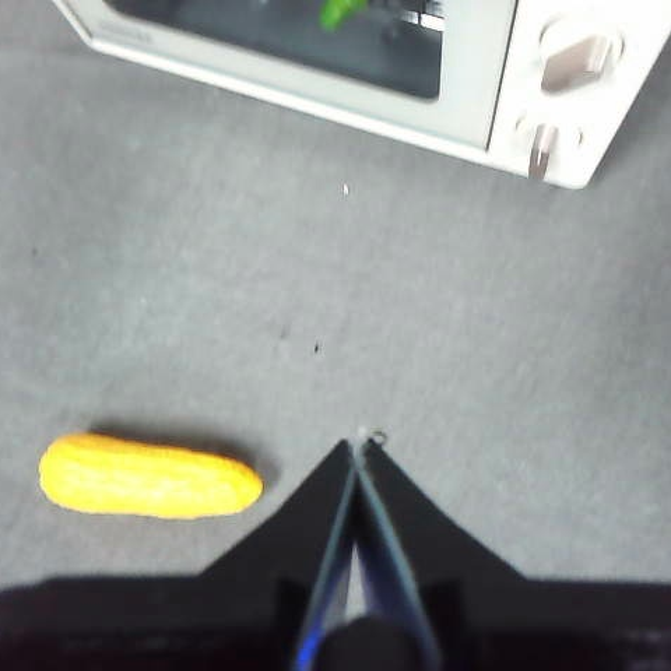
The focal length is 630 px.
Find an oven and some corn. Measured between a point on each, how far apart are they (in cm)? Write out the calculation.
Oven: pixel (460, 56), depth ≈ 32.2 cm
Corn: pixel (150, 475), depth ≈ 36.9 cm
Gap in the image plane ≈ 28.4 cm
Depth gap = 36.9 − 32.2 = 4.7 cm
Straight-line distance = √(gap in the image plane² + depth gap²) = √(28.4² + 4.7²) = 28.8 cm
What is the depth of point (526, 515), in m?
0.39
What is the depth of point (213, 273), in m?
0.44
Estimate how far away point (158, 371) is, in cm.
42.3
